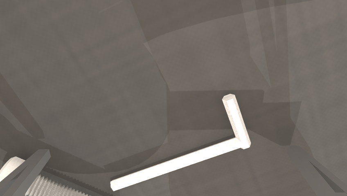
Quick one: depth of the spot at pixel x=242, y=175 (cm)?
11.7 centimetres.
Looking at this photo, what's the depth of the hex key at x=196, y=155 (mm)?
107 millimetres.
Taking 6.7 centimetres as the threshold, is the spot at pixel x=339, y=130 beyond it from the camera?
Yep.
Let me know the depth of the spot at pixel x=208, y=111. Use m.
0.102 metres.
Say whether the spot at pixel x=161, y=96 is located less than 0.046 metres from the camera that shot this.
Nope.
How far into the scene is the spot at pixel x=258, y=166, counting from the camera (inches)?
4.5 inches.
